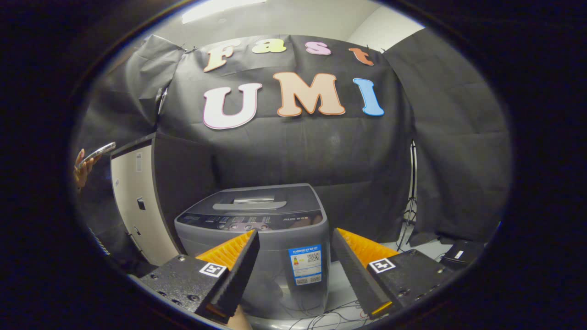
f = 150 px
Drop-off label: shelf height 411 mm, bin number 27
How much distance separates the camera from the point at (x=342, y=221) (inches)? About 28.4 inches.
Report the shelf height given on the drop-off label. The shelf height is 411 mm.
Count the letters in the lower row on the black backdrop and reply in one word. Three
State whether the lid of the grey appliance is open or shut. Shut
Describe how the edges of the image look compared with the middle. Black around a round fisheye view
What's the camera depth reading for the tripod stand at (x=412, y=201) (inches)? About 33.1 inches.
